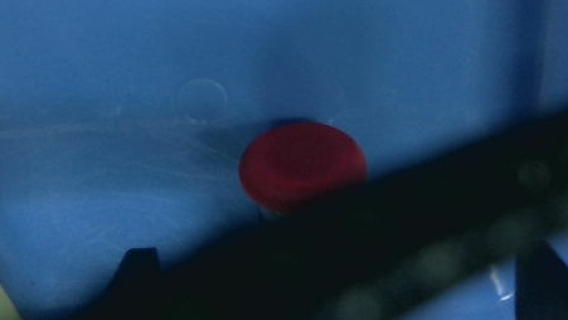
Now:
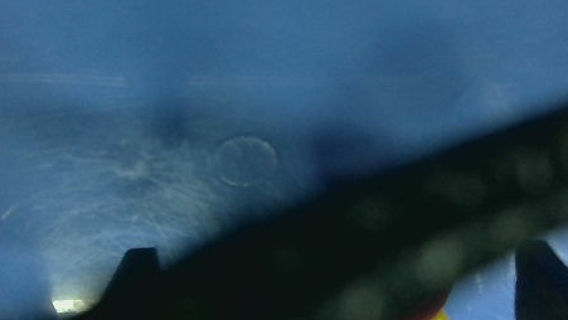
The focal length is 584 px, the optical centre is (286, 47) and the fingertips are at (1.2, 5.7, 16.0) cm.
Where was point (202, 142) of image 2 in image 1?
[165, 85]
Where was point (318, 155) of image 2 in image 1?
[257, 87]
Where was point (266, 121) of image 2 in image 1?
[215, 64]
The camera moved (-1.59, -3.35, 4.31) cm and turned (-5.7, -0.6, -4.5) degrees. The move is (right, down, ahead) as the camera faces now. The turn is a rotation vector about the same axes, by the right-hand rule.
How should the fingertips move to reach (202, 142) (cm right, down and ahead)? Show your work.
In image 1: (165, 85)
Lens distortion: small
Corrected for the turn = (165, 85) rotated by (5.7, 0.6, 4.5) degrees = (171, 18)
Shift in y = 18 - 142 = -124 px
Pixels from centre = 18 - 47 = -29 px
Depth = (focal length * move down - pixels from centre * move ahead) / shift = (584 * (-3.35) - (-29) * 4.31) / (-124) = (-1956.4 - (-124.99)) / (-124) = -1831.41 / (-124) = 14.8 cm
Right of the camera = (x - centre x) * depth / focal length = (202 - 286) * 14.8 / 584 = -2.1 cm
Down from the camera = (y - centre y) * depth / focal length = (142 - 47) * 14.8 / 584 = 2.4 cm
Offset = (right, down, depth) - fingertips = (-2.1, 2.4, 14.8) - (1.2, 5.7, 16.0) = (-3.3, -3.3, -1.2) cm
Would the fingertips close on that exact spot? no
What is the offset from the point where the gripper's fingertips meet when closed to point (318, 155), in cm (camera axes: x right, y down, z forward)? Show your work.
In image 1: (257, 87)
Lens distortion: small
Corrected for the turn = (257, 87) rotated by (5.7, 0.6, 4.5) degrees = (262, 27)
Shift in y = 27 - 155 = -128 px
Pixels from centre = 27 - 47 = -20 px
Depth = (focal length * move down - pixels from centre * move ahead) / shift = (584 * (-3.35) - (-20) * 4.31) / (-128) = (-1956.4 - (-86.2)) / (-128) = -1870.2 / (-128) = 14.6 cm
Right of the camera = (x - centre x) * depth / focal length = (318 - 286) * 14.6 / 584 = 0.8 cm
Down from the camera = (y - centre y) * depth / focal length = (155 - 47) * 14.6 / 584 = 2.7 cm
Offset = (right, down, depth) - fingertips = (0.8, 2.7, 14.6) - (1.2, 5.7, 16.0) = (-0.4, -3.0, -1.4) cm
Would the fingertips close on that exact spot? no
